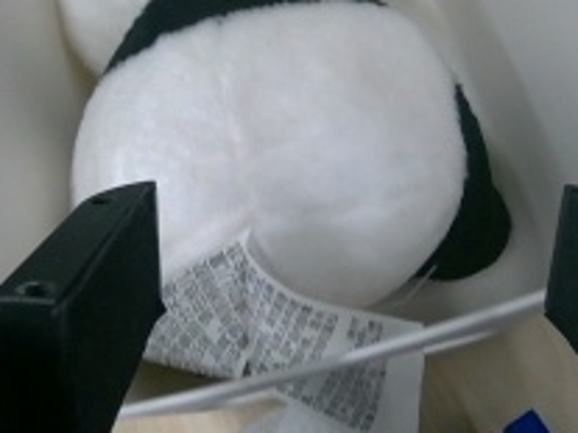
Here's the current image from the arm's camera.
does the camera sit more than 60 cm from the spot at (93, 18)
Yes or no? no
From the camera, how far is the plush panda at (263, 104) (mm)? 166
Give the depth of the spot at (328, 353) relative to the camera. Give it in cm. 16.1
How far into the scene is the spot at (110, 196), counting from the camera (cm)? 9.4
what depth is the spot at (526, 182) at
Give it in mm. 272
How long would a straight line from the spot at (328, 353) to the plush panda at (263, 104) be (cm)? 6.9
